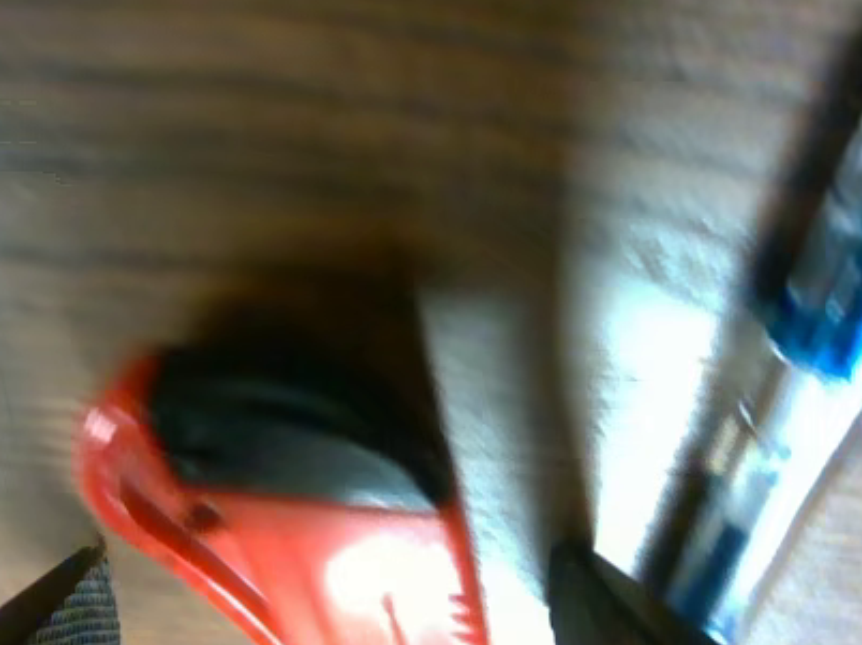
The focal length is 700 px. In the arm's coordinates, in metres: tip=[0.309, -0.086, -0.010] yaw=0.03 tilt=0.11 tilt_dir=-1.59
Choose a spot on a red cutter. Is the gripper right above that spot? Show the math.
Red cutter: pixel (367, 556)
Where the gripper would land: (337, 583)
Error right in the picture ≈ 0.003 m
Error up in the picture ≈ 0.016 m
Picture right, in the arm's axes = (cos(yaw), sin(yaw)) = (cos(0.03), sin(0.03)) = (1.000, 0.030)
Picture up, in the arm's axes = (-sin(yaw), cos(yaw)) = (-0.030, 1.000)
Move = error right × picture right + error up × picture up = 0.003 × (1.000, 0.030) + 0.016 × (-0.030, 1.000) = (0.003, 0.016) m
Target = tip + move = (0.309, -0.086) + (0.003, 0.016) = (0.312, -0.070) m
Length of the move = √(0.003² + 0.016²) = 0.016 m
Lined up (within 0.02 m)? 0.016 < 0.02, so yes
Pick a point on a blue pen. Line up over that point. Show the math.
Blue pen: pixel (828, 311)
Where the gripper would land: (337, 583)
Error right in the picture ≈ 0.047 m
Error up in the picture ≈ 0.047 m
Picture right, in the arm's axes = (cos(yaw), sin(yaw)) = (cos(0.03), sin(0.03)) = (1.000, 0.030)
Picture up, in the arm's axes = (-sin(yaw), cos(yaw)) = (-0.030, 1.000)
Move = error right × picture right + error up × picture up = 0.047 × (1.000, 0.030) + 0.047 × (-0.030, 1.000) = (0.046, 0.048) m
Target = tip + move = (0.309, -0.086) + (0.046, 0.048) = (0.355, -0.038) m
Length of the move = √(0.046² + 0.048²) = 0.066 m
Lined up already (within 0.02 m)? 0.066 ≥ 0.02, so no
